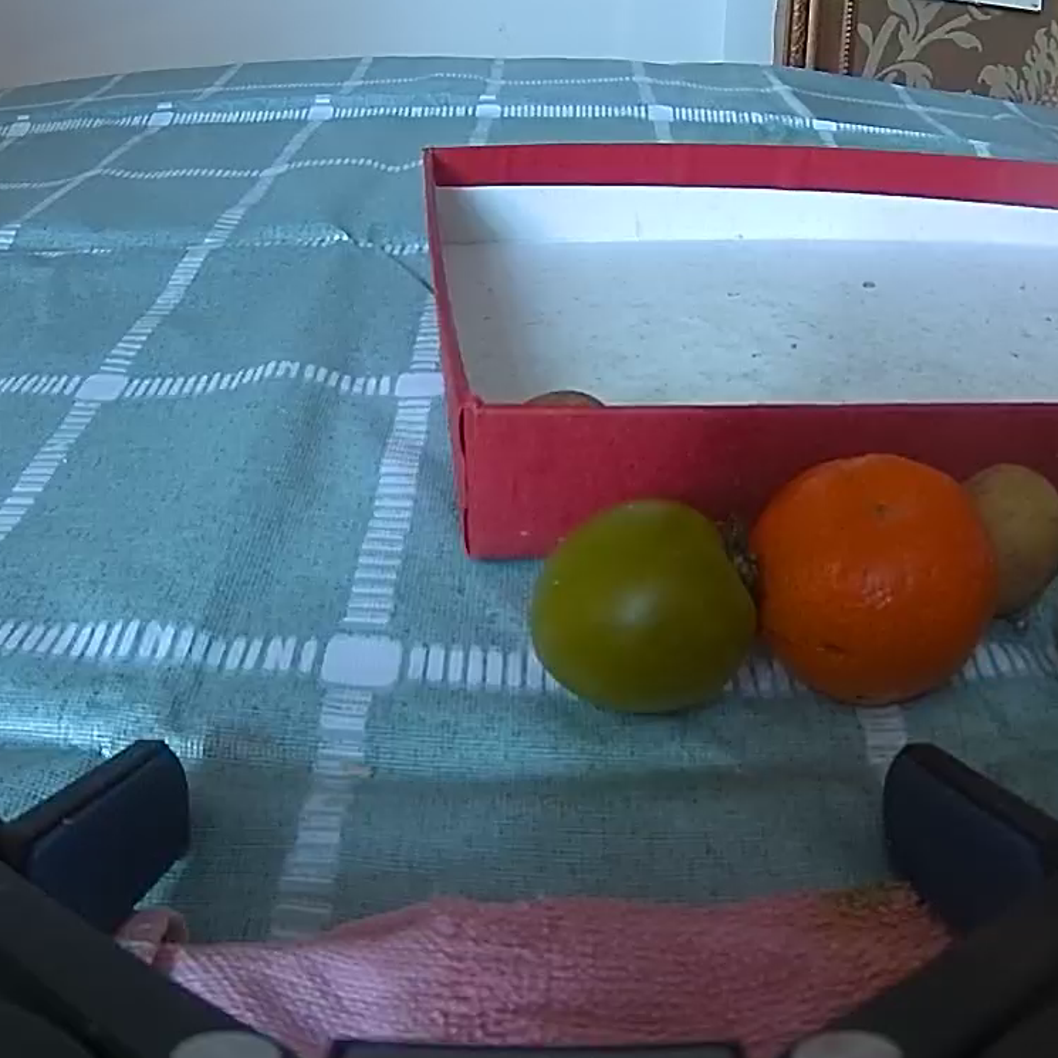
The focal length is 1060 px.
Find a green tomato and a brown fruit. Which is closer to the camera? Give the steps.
Green tomato: at (642, 605), depth: about 15.8 cm
Brown fruit: at (1018, 524), depth: about 18.5 cm
Compare the depths: 15.8 < 18.5
Closer: green tomato
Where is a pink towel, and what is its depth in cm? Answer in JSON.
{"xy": [568, 972], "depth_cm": 11.6}
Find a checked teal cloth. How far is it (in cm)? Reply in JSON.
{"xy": [0, 453], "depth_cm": 23.7}
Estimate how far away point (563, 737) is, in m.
0.167
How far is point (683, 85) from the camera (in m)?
0.605
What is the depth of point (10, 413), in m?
0.255
